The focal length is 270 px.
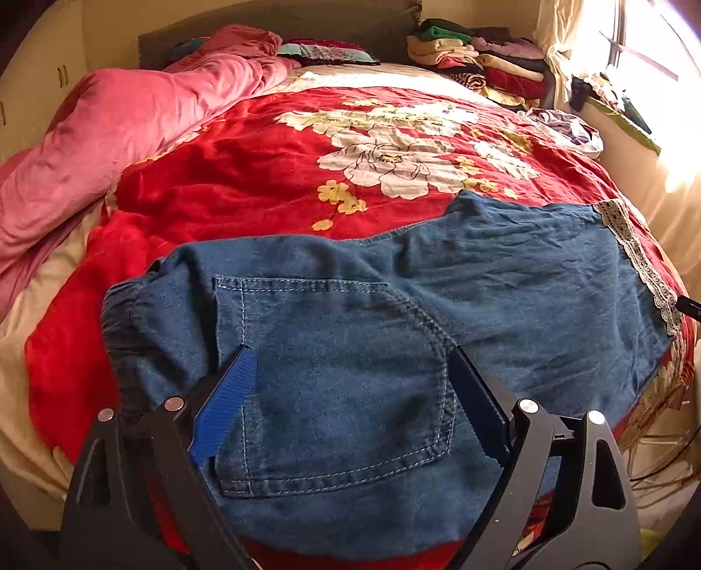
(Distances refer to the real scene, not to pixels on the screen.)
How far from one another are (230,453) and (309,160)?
0.264 meters

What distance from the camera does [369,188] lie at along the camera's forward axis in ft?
0.760

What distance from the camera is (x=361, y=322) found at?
0.428 feet

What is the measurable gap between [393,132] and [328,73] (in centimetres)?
93.2

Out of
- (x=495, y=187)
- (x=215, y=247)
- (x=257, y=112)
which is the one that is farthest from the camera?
(x=257, y=112)

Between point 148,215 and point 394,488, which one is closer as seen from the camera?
point 394,488

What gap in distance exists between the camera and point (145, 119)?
272 millimetres

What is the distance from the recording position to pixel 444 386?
0.115m

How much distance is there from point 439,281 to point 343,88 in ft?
2.078

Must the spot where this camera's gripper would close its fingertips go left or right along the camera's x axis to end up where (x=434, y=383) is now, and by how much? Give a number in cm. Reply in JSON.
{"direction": "right", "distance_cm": 4.0}

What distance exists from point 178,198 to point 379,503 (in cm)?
29.9

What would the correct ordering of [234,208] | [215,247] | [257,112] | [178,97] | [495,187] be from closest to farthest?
[215,247] → [234,208] → [495,187] → [178,97] → [257,112]

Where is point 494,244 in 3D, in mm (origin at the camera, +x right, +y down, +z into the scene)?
(104, -25, 173)

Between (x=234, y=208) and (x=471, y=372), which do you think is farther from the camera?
(x=234, y=208)

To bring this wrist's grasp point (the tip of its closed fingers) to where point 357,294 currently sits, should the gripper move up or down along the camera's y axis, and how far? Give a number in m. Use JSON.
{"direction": "up", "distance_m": 0.027}

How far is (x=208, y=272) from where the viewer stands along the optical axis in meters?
0.113

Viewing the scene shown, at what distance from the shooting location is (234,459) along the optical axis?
0.085 metres

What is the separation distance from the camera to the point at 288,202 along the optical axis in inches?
8.77

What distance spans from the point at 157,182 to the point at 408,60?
2.054m

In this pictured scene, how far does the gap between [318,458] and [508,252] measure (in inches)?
6.89

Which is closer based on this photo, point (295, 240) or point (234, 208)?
point (295, 240)

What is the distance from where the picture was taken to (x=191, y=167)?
0.810 feet

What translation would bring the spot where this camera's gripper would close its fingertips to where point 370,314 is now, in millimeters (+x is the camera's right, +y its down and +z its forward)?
(11, -18, 3)

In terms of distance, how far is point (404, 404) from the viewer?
110 mm

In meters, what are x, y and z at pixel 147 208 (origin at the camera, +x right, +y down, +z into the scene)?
(-0.223, -0.079, 0.229)

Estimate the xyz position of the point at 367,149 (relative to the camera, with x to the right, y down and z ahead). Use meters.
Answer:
(0.021, -0.150, 0.287)

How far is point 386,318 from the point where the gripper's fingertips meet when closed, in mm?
24
